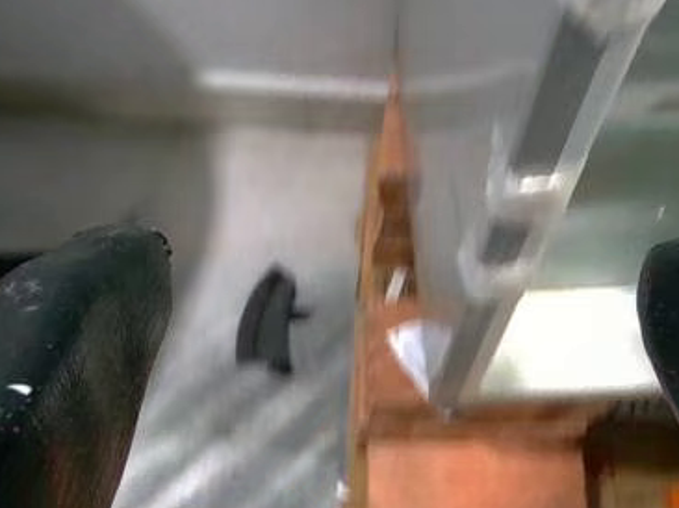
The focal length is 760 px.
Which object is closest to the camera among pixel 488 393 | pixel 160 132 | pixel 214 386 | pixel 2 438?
pixel 2 438

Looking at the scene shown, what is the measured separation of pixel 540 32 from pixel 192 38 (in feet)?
2.182

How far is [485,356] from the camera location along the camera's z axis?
1.611 ft

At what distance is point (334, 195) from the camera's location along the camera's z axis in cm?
91.2

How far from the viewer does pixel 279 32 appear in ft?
2.708

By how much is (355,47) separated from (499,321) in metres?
0.490

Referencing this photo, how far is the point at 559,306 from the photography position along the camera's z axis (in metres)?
0.580

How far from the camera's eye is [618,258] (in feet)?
1.809

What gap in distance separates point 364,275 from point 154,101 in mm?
342

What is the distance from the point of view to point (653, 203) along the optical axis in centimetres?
49.3

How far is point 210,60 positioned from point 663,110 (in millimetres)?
598

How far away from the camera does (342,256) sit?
878 mm

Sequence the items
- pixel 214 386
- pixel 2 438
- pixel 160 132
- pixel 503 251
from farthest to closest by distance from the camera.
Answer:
pixel 160 132 > pixel 214 386 > pixel 503 251 > pixel 2 438

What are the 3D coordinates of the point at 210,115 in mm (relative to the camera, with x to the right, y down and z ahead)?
(-162, -174, 934)

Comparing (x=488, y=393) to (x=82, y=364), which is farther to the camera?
(x=488, y=393)

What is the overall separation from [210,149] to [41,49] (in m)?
0.226

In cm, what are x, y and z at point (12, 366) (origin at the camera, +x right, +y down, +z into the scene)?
(-2.8, 0.9, 6.4)

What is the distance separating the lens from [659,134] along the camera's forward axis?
412mm

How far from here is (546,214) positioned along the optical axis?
32.7cm

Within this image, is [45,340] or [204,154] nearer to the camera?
[45,340]

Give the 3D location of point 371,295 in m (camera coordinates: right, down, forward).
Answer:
(0.035, 0.044, 0.812)

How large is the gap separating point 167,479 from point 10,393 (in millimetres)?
759

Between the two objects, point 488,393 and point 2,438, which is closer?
point 2,438
